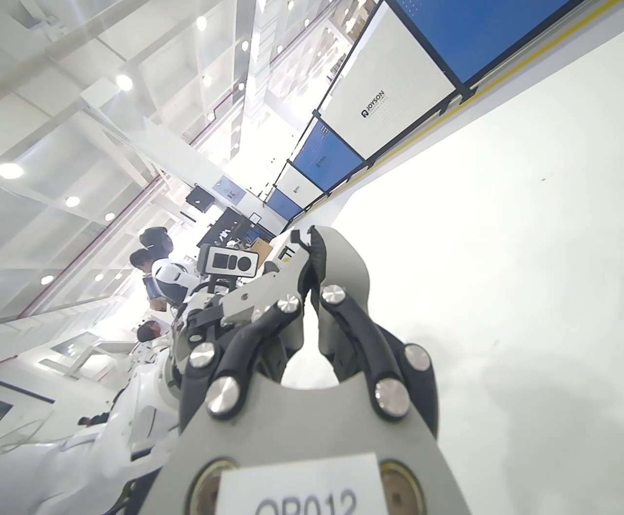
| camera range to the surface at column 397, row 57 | 76.6 inches |
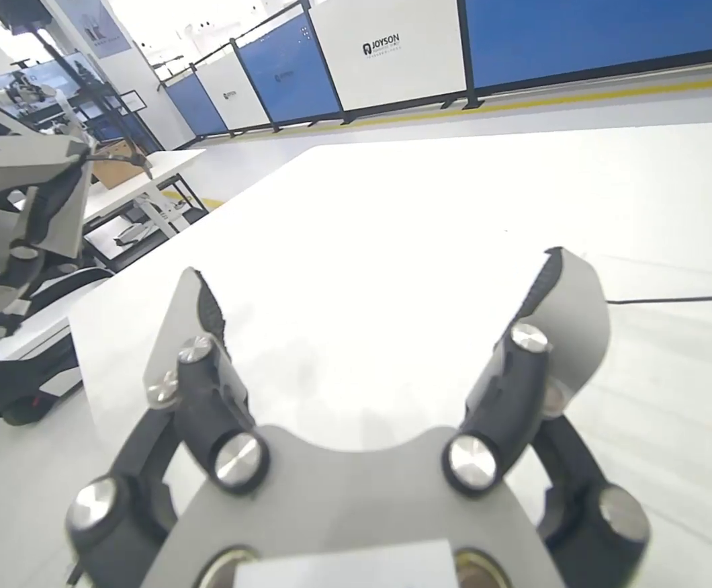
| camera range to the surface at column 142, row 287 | 19.0 inches |
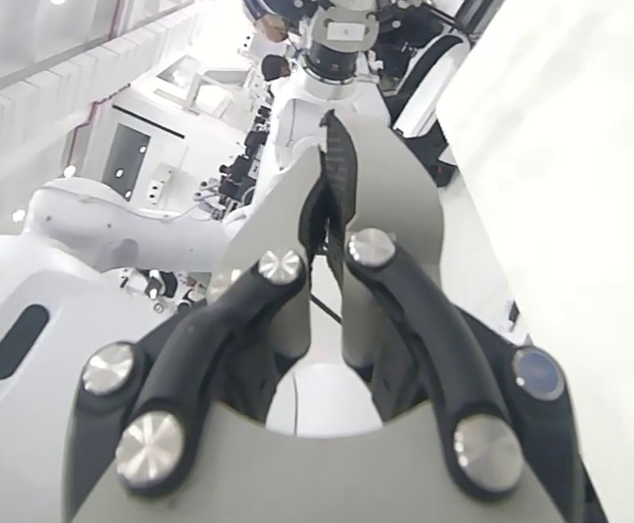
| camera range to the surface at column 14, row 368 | 14.8 inches |
